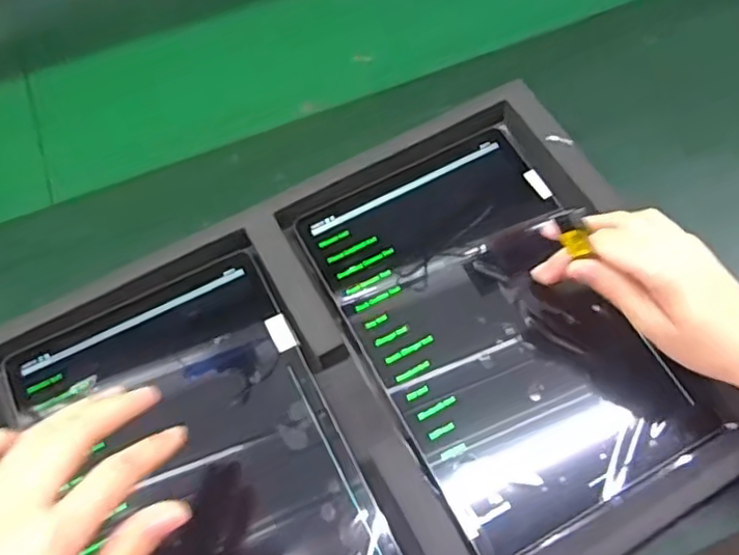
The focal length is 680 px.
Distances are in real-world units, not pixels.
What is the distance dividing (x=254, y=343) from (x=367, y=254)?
9.6 centimetres

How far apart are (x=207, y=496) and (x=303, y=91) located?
1.088 ft

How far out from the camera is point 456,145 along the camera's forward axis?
50.1cm

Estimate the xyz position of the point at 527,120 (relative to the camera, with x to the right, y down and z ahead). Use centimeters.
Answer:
(11.4, -11.2, 48.7)

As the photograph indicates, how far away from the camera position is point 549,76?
56.3cm

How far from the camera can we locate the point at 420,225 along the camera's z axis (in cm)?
47.5

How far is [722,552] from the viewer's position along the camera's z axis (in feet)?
3.301

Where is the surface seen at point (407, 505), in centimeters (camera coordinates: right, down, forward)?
(2.1, 12.5, 37.1)

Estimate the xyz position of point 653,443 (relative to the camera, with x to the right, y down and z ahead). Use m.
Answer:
(0.168, 0.098, 0.392)

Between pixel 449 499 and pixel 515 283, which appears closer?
pixel 449 499

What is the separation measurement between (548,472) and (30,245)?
1.326 feet

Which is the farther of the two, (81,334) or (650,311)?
(81,334)

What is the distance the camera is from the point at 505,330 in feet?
1.410

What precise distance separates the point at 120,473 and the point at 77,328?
0.188 metres

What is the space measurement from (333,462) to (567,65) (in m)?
0.378

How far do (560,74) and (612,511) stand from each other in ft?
1.164

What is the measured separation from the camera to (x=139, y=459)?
0.302 meters

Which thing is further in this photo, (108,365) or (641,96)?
(641,96)

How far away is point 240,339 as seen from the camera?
43.6cm

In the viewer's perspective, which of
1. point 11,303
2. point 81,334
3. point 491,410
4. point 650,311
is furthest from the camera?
point 11,303

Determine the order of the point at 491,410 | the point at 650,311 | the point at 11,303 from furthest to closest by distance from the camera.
the point at 11,303 > the point at 491,410 > the point at 650,311

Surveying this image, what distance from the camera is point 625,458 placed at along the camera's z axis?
15.31 inches

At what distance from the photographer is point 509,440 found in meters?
0.401
